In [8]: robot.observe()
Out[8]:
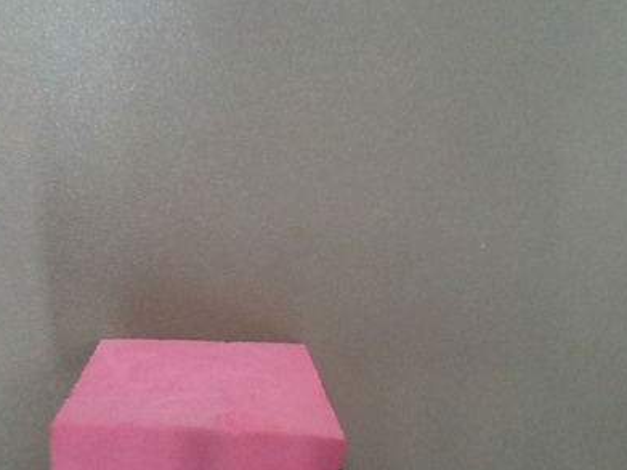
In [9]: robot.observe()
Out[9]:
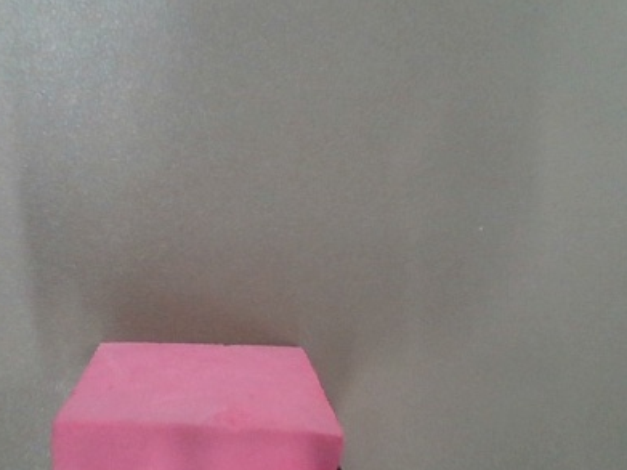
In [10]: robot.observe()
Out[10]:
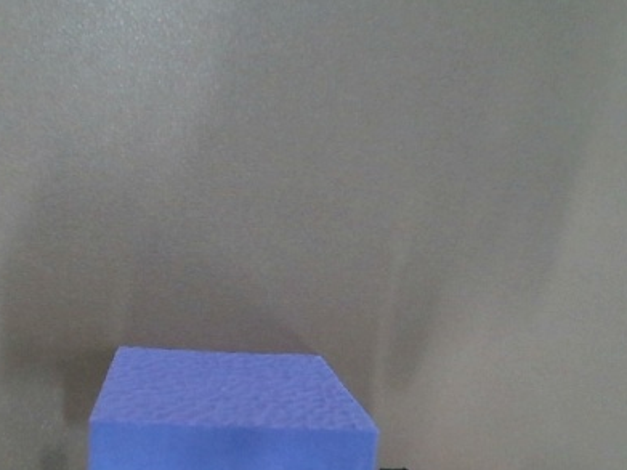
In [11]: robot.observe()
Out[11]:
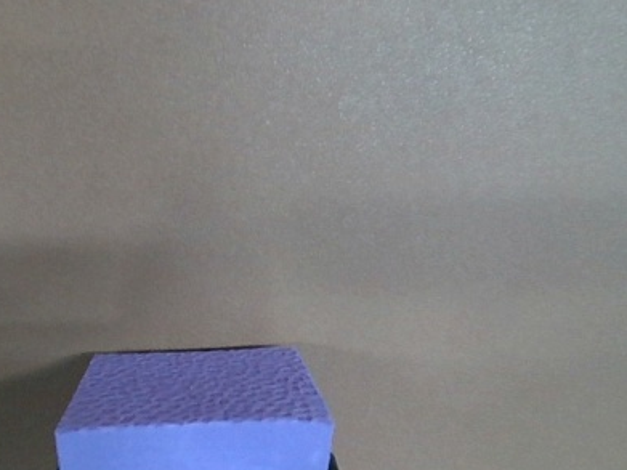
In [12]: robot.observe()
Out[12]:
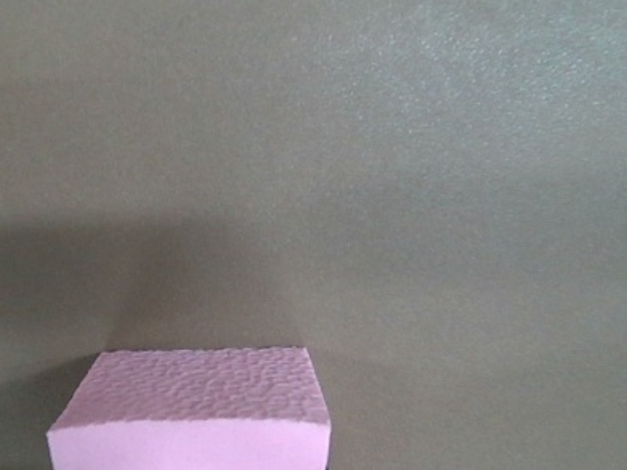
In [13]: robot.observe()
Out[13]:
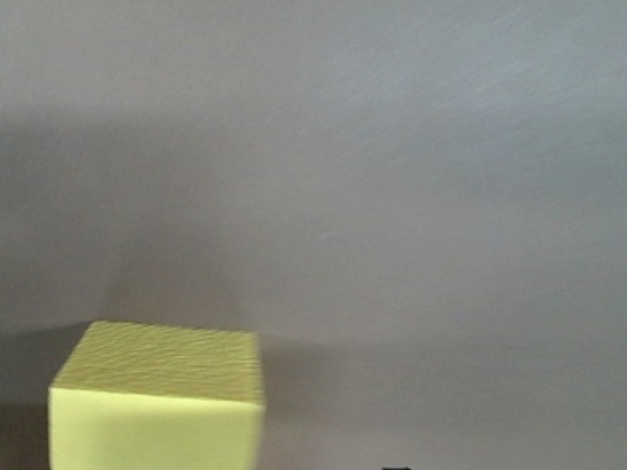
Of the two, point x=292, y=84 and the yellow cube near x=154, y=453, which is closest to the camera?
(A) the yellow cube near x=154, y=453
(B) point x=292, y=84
(A)
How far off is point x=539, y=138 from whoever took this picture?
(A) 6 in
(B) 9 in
(B)
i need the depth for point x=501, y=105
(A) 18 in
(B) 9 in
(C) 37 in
(B)
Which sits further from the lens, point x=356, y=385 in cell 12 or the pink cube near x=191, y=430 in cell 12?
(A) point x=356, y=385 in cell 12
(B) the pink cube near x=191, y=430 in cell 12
(A)
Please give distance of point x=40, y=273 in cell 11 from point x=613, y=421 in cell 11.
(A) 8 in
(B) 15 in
(A)
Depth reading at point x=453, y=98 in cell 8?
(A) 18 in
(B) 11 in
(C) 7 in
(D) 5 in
(C)
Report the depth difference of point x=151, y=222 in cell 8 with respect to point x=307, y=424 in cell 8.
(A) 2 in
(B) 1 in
(A)
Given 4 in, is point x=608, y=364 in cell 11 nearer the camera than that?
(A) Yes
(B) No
(B)
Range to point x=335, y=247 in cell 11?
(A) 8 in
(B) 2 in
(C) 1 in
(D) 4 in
(A)
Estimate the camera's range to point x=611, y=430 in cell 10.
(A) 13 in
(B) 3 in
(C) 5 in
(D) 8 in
(D)
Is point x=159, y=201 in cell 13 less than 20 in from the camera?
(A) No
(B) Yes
(B)
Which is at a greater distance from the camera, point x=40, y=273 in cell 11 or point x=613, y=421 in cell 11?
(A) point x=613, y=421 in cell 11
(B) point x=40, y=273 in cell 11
(A)
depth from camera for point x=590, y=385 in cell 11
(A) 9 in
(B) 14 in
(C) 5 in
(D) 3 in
(A)
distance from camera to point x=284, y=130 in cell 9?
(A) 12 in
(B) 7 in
(B)
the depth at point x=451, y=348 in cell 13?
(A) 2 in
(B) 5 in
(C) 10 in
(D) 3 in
(C)
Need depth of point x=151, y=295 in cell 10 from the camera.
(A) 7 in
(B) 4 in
(A)
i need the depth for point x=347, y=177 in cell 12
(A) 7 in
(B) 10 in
(A)
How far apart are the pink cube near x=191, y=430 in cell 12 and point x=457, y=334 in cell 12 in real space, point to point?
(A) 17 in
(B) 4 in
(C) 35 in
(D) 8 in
(B)
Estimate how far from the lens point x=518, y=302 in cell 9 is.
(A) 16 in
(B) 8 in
(B)
